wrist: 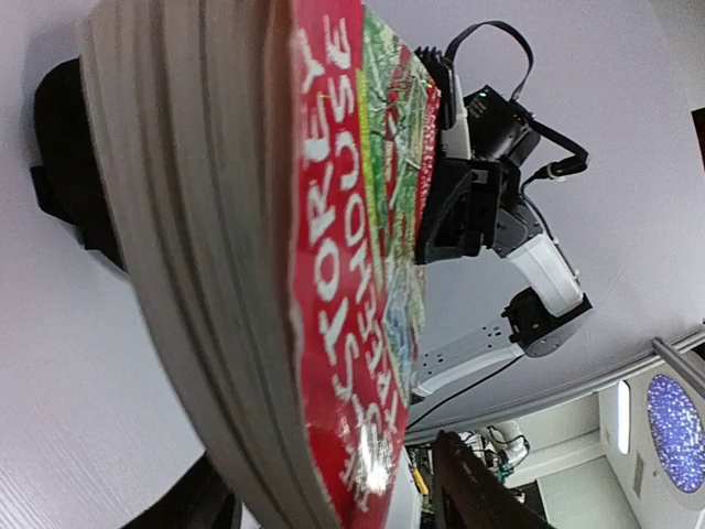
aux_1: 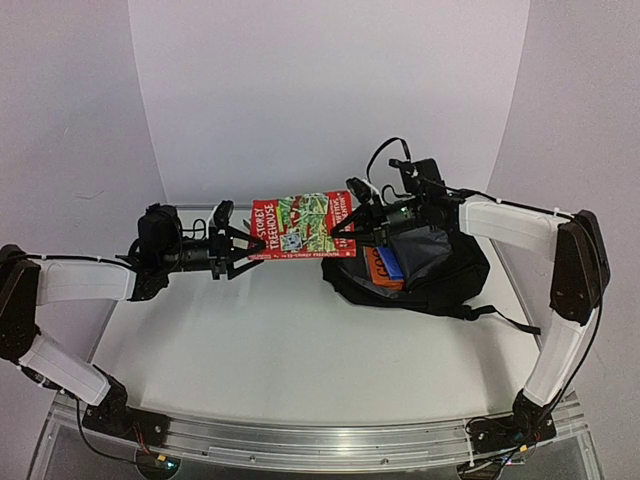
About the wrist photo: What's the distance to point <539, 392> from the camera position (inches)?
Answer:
Around 30.8 inches
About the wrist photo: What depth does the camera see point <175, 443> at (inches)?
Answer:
Around 11.8 inches
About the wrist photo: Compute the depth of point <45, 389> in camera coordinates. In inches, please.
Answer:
Around 7.9 inches
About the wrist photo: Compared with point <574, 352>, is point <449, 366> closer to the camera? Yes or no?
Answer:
Yes
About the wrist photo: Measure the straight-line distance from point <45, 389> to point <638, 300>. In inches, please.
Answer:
Around 40.1 inches
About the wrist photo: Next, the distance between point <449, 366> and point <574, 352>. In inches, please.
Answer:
Around 15.9 inches
